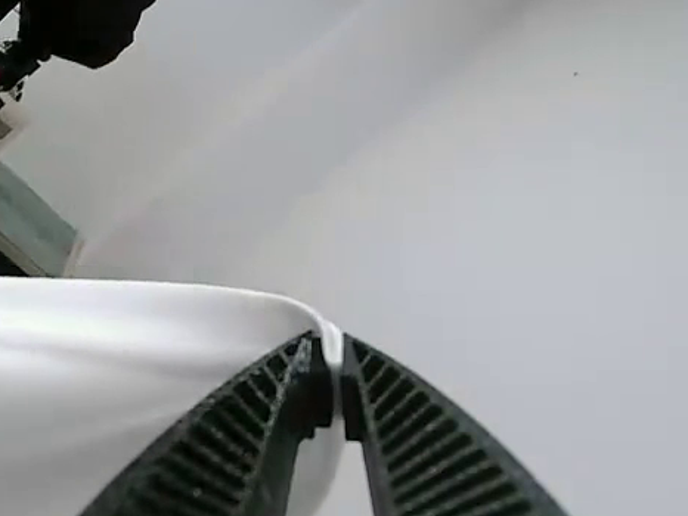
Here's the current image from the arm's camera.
Prompt: Please estimate how far the point at [640, 37] lies from the point at [360, 272].
A. 0.34 m
B. 1.04 m
C. 0.19 m
D. 0.59 m
Response: D

Prompt: How far is the point at [470, 36] from me, looking through this camera?
A. 1.42 m
B. 0.67 m
Response: A

Prompt: What's the distance to the point at [640, 37] from the camera position?
A. 2.92 m
B. 4.76 m
C. 1.80 m
D. 1.10 m
Response: D

Prompt: Which is farther from the spot the photo was taken from, the point at [360, 272] or the point at [572, 332]?
A. the point at [360, 272]
B. the point at [572, 332]
Response: A

Prompt: What distance is there between the point at [453, 195] and the point at [436, 84]?
A. 0.37 m
B. 0.19 m
C. 0.09 m
D. 0.05 m
Response: A

